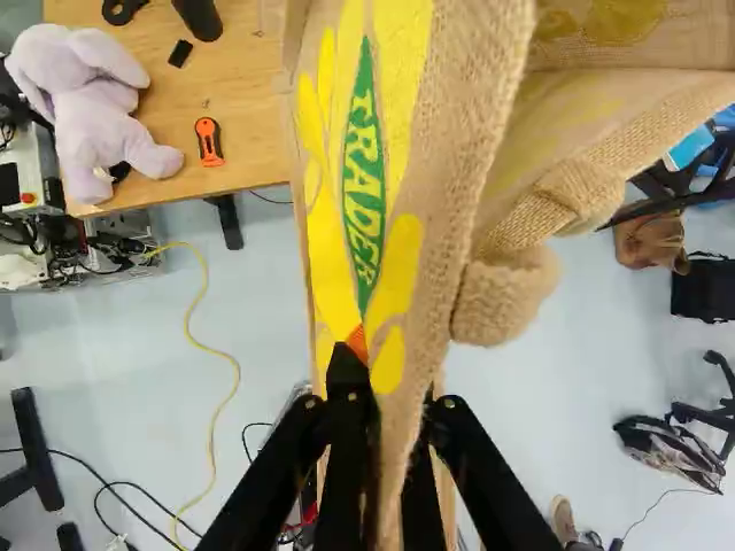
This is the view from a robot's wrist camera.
Prompt: So which is further, point <656, 537> or the table at <247, 103>?
Response: point <656, 537>

Prompt: How far is point <217, 473> from where the picture was taken? [m] Leave out the unit.
Response: 1.257

Prompt: hey which is further back, point <357, 470> or point <252, 444>
Response: point <252, 444>

